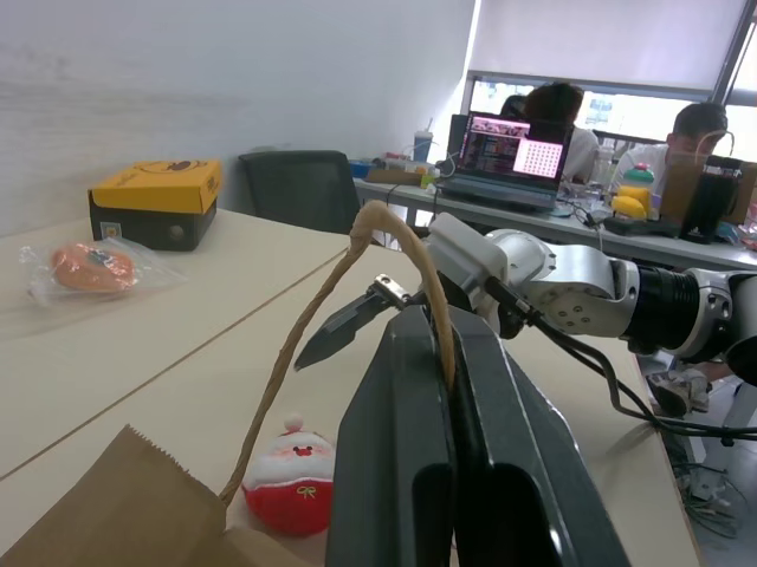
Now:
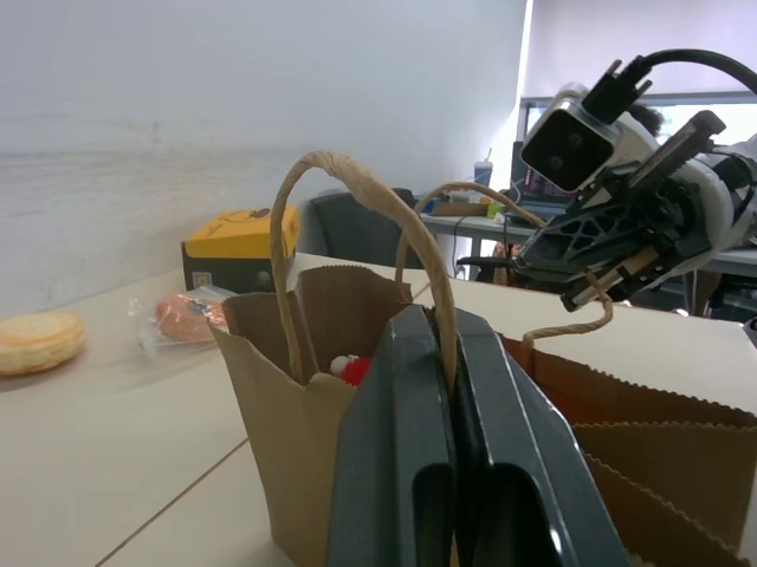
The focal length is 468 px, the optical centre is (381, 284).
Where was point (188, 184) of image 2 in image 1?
[101, 128]
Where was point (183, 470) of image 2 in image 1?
[65, 419]
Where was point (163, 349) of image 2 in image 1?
[57, 298]
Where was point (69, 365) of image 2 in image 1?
out of view
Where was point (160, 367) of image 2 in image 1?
[51, 318]
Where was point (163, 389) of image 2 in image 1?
[53, 339]
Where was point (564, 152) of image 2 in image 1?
moved
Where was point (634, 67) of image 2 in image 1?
moved
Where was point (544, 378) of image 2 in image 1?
hidden
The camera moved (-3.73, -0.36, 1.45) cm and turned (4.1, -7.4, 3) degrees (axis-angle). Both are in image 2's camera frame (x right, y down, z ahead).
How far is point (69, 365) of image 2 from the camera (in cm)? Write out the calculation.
Same point in image 1: out of view, so can't triangulate
Depth ≈ 50.4 cm
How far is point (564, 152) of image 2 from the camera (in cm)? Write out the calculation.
Same point in image 1: it moved, so can't triangulate
Depth ≈ 23.5 cm
